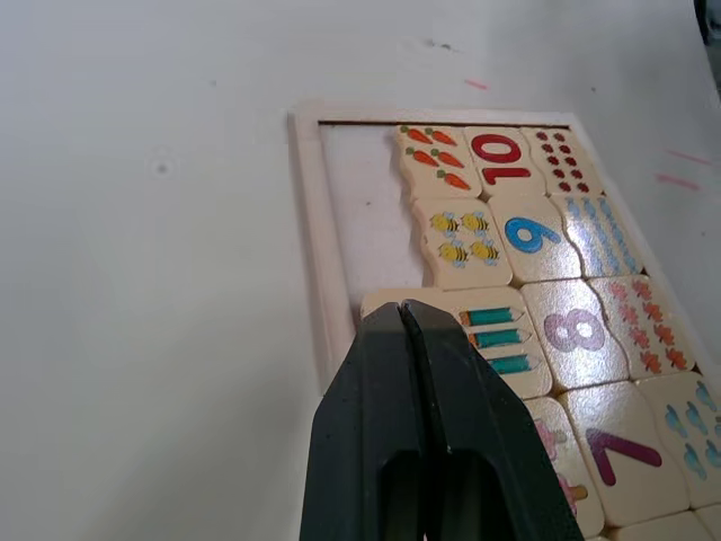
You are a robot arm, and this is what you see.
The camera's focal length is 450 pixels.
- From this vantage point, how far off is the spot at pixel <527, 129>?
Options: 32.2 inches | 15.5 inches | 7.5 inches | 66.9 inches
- 7.5 inches
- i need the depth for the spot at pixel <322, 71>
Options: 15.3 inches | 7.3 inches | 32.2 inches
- 7.3 inches
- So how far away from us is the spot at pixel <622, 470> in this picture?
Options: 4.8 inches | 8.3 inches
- 4.8 inches
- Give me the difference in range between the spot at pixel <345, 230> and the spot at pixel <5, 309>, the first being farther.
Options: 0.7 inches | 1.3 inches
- 1.3 inches
